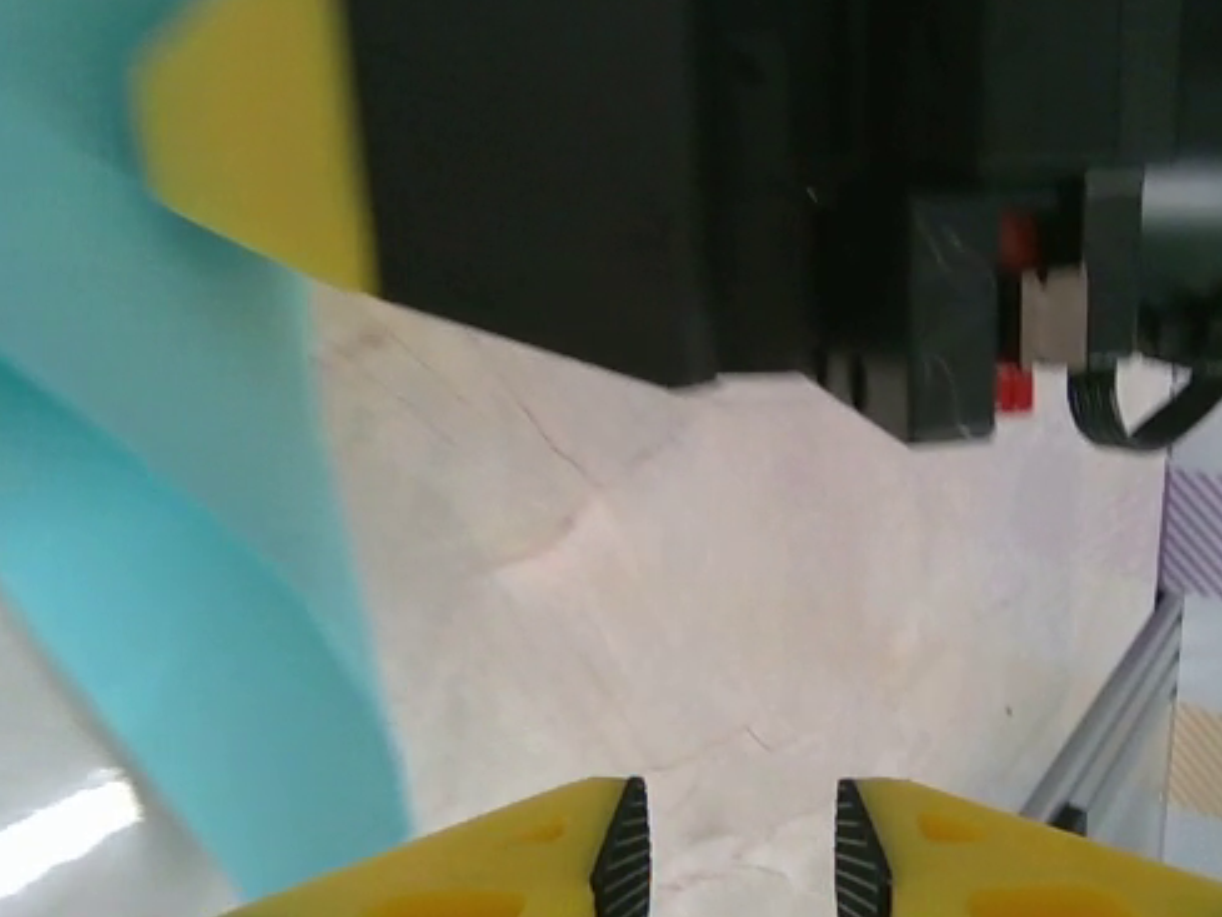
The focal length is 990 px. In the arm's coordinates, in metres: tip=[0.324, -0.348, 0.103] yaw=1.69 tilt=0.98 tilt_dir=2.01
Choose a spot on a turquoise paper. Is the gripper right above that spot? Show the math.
Turquoise paper: at (176, 578)
Spot straight below the gripper: (267, 640)
Gap right in the picture ~ -0.012 m
Gap up in the picture ~ 0.012 m
Picture right, in the arm's axes = (cos(yaw), sin(yaw)) = (cos(1.69), sin(1.69)) = (-0.119, 0.993)
Picture up, in the arm's axes = (-sin(yaw), cos(yaw)) = (-0.993, -0.119)
Move = gap right * picture right + gap up * picture up = -0.012 * (-0.119, 0.993) + 0.012 * (-0.993, -0.119) = (-0.010, -0.013) m
Goal = tip + move = (0.324, -0.348) + (-0.010, -0.013) = (0.314, -0.361) m
Length of the move = sqrt((-0.010)**2 + (-0.013)**2) = 0.016 m
Lined up (within 0.02 m)? 0.016 < 0.02, so yes
